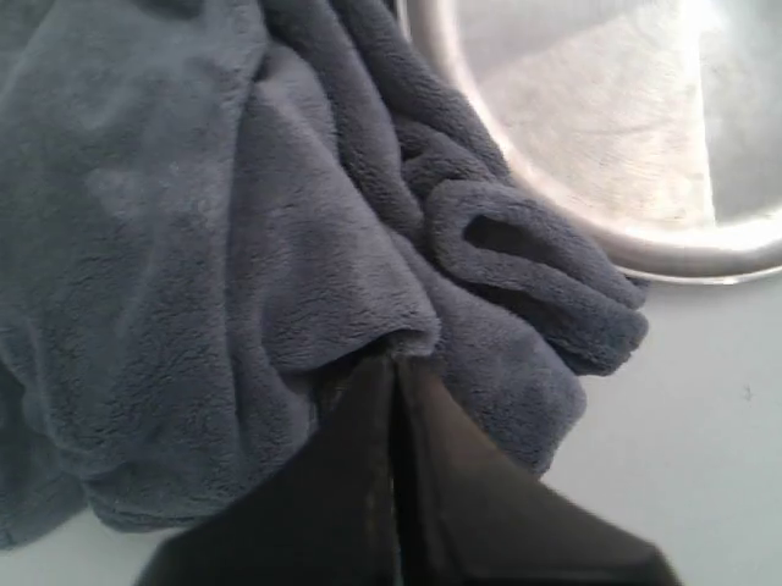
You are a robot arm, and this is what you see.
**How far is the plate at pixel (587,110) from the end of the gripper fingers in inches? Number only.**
7.9

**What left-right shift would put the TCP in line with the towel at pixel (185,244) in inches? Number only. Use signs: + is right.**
-2.6

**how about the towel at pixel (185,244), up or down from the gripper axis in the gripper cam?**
up

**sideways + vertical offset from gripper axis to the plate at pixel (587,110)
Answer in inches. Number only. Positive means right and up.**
[3.4, 1.7]

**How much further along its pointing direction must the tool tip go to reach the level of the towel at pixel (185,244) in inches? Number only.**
3.2

